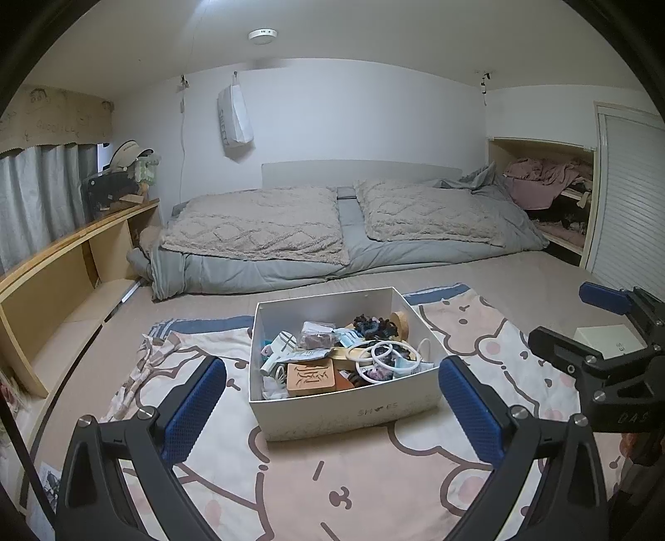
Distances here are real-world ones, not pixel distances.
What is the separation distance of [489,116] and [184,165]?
176.4 cm

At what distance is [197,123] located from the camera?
90.8 cm

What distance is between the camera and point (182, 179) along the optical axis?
1.01m

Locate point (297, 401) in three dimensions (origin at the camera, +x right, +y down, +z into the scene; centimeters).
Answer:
(-4.2, 14.9, 30.1)

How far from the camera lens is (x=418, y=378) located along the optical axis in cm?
32.9

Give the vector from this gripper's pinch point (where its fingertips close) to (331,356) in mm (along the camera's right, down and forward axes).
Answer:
(3, 88, 298)

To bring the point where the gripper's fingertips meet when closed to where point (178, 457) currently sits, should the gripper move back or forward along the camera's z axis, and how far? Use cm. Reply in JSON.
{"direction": "back", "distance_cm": 6.8}

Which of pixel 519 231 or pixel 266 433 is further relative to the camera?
pixel 519 231

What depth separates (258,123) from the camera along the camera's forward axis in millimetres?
985

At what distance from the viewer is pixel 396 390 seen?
0.33 meters

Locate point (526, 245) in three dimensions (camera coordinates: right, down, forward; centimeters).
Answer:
(99.8, -20.1, 100.5)

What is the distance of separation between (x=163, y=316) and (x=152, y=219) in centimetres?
69.8

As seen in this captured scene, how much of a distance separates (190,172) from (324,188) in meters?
0.66

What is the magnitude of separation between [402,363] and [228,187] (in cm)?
110.6

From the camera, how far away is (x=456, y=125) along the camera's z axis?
1146 mm

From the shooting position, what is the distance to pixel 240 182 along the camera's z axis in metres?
1.09

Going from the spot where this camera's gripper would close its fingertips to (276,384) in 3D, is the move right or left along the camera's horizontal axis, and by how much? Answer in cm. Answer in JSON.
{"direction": "left", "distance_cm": 8.4}

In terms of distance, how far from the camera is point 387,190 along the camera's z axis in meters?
1.05

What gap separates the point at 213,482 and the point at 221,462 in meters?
0.04

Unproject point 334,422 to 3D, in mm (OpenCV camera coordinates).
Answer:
(7, 203, 340)

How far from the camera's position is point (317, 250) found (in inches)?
34.68

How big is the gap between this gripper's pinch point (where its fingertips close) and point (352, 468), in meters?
0.28

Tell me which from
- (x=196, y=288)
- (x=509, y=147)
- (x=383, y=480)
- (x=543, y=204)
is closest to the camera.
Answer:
(x=383, y=480)

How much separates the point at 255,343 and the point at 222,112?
103.1 cm

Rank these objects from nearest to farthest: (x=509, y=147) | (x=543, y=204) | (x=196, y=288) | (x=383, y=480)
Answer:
1. (x=383, y=480)
2. (x=196, y=288)
3. (x=543, y=204)
4. (x=509, y=147)

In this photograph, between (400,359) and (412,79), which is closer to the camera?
(400,359)

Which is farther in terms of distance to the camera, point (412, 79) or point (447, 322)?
point (412, 79)
